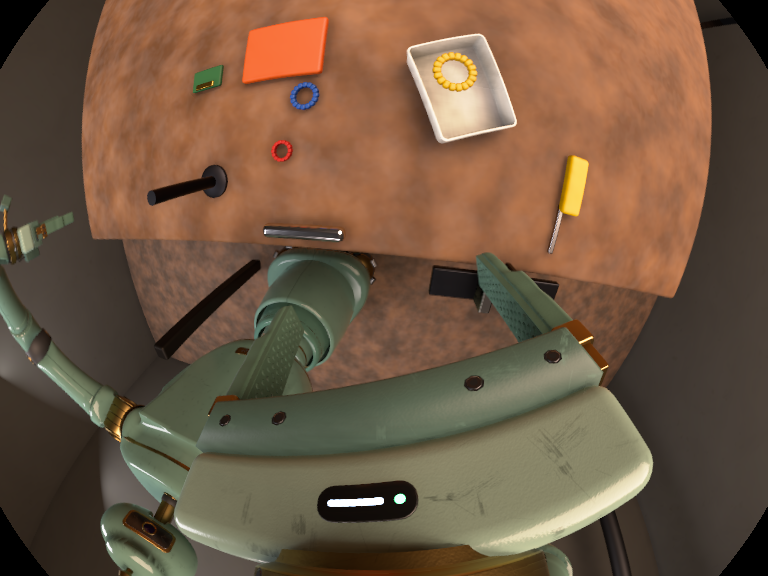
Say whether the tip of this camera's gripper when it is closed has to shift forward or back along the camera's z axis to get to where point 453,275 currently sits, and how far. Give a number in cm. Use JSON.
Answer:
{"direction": "forward", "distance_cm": 22.9}

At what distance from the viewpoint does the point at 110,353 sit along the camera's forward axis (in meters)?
1.269

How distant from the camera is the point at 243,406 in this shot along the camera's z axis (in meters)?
0.068

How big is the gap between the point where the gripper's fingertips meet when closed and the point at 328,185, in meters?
0.258

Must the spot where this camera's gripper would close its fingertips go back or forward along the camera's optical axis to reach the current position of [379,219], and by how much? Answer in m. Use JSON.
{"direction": "forward", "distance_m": 0.214}

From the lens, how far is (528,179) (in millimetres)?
318

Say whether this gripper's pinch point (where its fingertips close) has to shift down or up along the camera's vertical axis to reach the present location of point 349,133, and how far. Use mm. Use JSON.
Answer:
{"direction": "up", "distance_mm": 211}

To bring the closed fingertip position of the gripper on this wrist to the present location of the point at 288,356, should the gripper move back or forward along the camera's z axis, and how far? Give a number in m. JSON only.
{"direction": "back", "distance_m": 0.020}

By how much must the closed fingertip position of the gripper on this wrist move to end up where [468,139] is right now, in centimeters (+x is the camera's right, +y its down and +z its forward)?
(11.2, -20.2, 15.2)

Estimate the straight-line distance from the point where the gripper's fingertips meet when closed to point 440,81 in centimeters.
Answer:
25.5

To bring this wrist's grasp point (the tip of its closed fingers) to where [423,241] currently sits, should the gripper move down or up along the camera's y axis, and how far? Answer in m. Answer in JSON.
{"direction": "up", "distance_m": 0.071}

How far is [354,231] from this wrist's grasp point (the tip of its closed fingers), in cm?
24.5

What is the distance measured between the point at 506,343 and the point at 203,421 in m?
1.554

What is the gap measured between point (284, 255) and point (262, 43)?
0.891 metres

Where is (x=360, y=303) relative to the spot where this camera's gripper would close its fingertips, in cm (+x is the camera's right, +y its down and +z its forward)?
(-10.0, 6.2, 97.5)

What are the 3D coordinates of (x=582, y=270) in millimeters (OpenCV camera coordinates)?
(342, -30, 370)

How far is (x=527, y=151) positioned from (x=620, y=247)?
10.10 inches

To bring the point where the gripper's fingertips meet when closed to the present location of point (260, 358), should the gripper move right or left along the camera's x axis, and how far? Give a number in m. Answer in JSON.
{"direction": "left", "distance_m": 0.058}

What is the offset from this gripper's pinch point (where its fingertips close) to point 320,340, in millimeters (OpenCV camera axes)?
(-207, 167, 687)

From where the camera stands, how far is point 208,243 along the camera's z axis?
52.42 inches
